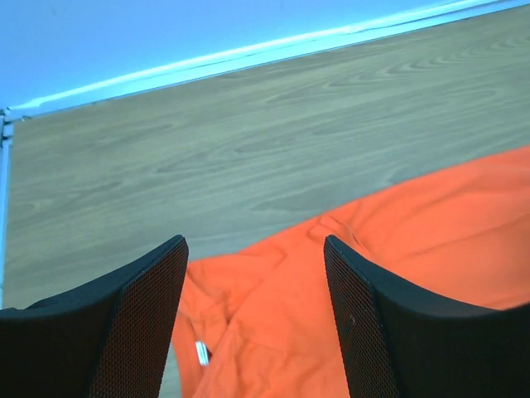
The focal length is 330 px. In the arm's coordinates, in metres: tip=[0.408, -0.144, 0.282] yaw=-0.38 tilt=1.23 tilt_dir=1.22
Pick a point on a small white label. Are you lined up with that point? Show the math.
Small white label: pixel (201, 352)
Spot straight below the gripper: (282, 288)
Offset right in the picture: about -0.096 m
Offset up in the picture: about -0.073 m
Picture right, in the arm's axes = (cos(yaw), sin(yaw)) = (cos(-0.38), sin(-0.38)) = (0.929, -0.371)
Picture up, in the arm's axes = (-sin(yaw), cos(yaw)) = (0.371, 0.929)
Move = offset right * picture right + offset up * picture up = -0.096 * (0.929, -0.371) + (-0.073) * (0.371, 0.929) = (-0.116, -0.032) m
Target = tip + move = (0.408, -0.144) + (-0.116, -0.032) = (0.292, -0.176) m
Length of the move = sqrt((-0.116)^2 + (-0.032)^2) = 0.120 m
Lined up (within 0.02 m)? 0.120 >= 0.02, so no
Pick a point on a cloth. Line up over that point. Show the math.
Cloth: pixel (415, 240)
Spot straight below the gripper: (282, 288)
Offset right in the picture: about 0.169 m
Offset up in the picture: about 0.055 m
Picture right, in the arm's axes = (cos(yaw), sin(yaw)) = (cos(-0.38), sin(-0.38)) = (0.929, -0.371)
Picture up, in the arm's axes = (-sin(yaw), cos(yaw)) = (0.371, 0.929)
Move = offset right * picture right + offset up * picture up = 0.169 * (0.929, -0.371) + 0.055 * (0.371, 0.929) = (0.177, -0.012) m
Target = tip + move = (0.408, -0.144) + (0.177, -0.012) = (0.585, -0.156) m
Length of the move = sqrt(0.177^2 + (-0.012)^2) = 0.177 m
Already lined up (within 0.02 m)? 0.177 >= 0.02, so no
